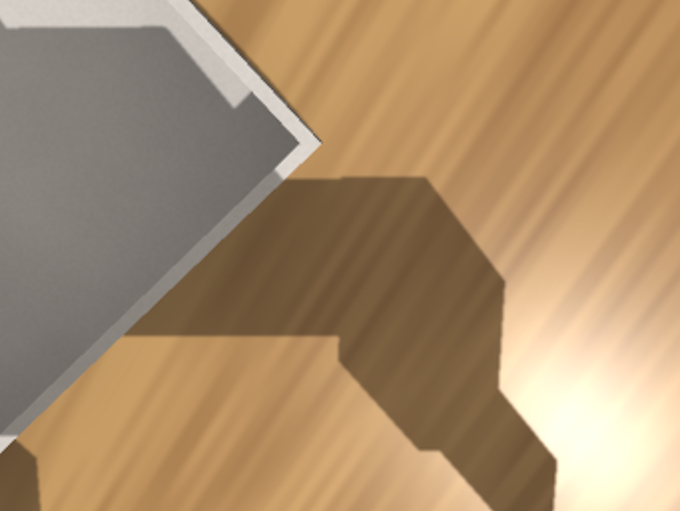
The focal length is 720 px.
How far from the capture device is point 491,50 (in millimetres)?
121

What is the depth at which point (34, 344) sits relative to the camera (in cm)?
12.4

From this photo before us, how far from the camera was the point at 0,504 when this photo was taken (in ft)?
0.43

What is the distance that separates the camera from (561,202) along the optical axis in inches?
4.94

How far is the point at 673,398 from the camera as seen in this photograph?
13.2cm

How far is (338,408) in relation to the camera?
0.429 ft

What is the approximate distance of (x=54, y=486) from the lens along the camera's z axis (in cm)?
13.2

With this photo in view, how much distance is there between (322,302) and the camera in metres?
0.13
